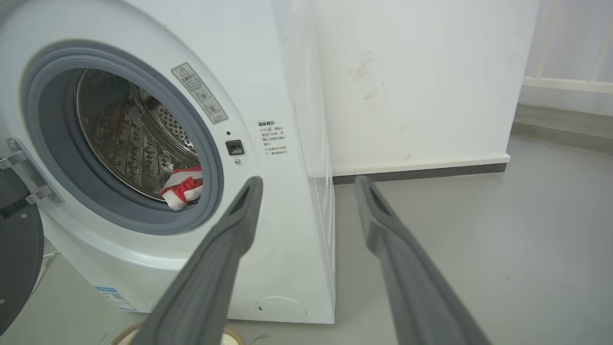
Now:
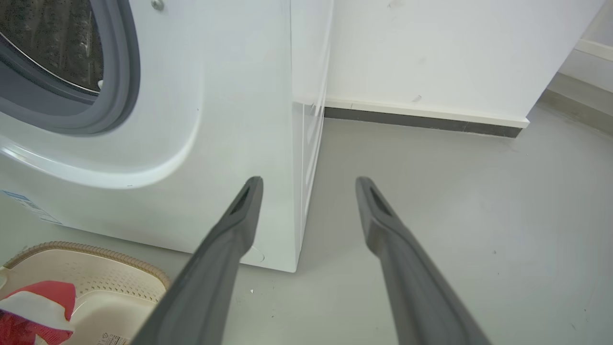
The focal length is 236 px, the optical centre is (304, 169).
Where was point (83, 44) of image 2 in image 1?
[152, 167]
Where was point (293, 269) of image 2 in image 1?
[331, 320]
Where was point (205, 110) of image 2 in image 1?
[263, 208]
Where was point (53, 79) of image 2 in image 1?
[146, 198]
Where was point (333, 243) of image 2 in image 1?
[362, 293]
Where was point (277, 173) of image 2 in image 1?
[308, 238]
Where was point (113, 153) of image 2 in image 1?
[195, 243]
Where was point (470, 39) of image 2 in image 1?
[434, 107]
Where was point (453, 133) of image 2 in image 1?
[448, 178]
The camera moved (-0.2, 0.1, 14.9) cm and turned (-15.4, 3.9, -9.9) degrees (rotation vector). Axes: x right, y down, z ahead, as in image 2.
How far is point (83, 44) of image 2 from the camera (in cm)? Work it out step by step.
Match in image 1: (152, 167)
Lens distortion: too large to triangulate
Depth by eye ≈ 49.2 cm
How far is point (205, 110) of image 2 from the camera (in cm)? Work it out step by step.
Match in image 1: (263, 208)
Lens distortion: small
Corrected for the turn = (263, 208) rotated by (15.4, -3.9, 9.9) degrees = (246, 135)
Disparity in x = 246 - 205 = 41 px
Pixels from centre = 246 - 304 = -58 px
Depth = (focal length × move right - pixels from centre × move ahead) / disparity = (236 × (-0.2) - (-58) × 14.9) / 41 = (-47.2 - (-864.2)) / 41 = 817 / 41 = 19.9 cm
